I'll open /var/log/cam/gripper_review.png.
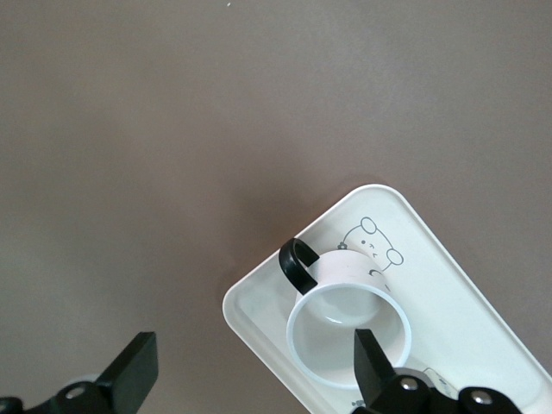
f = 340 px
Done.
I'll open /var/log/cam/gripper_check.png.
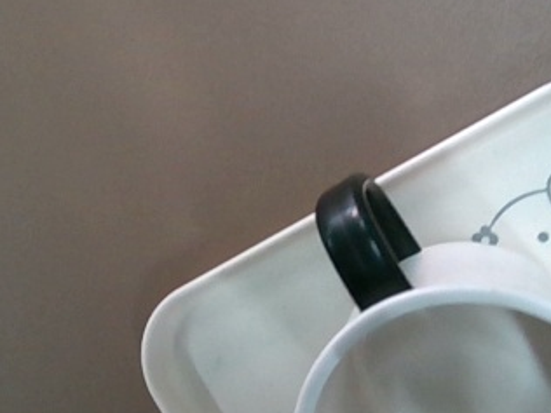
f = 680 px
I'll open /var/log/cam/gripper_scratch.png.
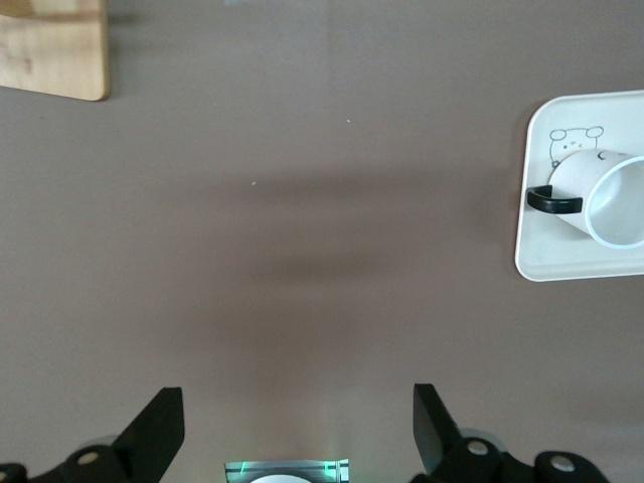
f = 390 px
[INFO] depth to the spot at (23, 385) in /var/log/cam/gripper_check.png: 30.1 cm.
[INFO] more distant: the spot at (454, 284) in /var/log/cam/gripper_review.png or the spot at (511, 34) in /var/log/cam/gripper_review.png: The spot at (454, 284) in /var/log/cam/gripper_review.png.
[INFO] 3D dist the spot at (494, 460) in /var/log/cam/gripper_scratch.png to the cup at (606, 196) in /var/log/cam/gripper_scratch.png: 47.7 cm.
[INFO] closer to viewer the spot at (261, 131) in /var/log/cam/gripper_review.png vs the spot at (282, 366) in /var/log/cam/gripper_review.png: The spot at (261, 131) in /var/log/cam/gripper_review.png.
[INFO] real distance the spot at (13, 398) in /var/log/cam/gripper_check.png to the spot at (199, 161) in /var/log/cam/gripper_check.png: 14.1 cm.
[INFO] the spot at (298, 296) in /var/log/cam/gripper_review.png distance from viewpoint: 27.6 cm.
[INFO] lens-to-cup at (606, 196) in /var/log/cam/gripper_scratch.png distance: 45.9 cm.
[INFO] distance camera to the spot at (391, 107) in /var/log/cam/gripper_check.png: 24.8 cm.
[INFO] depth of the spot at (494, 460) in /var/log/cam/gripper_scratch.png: 9.8 cm.
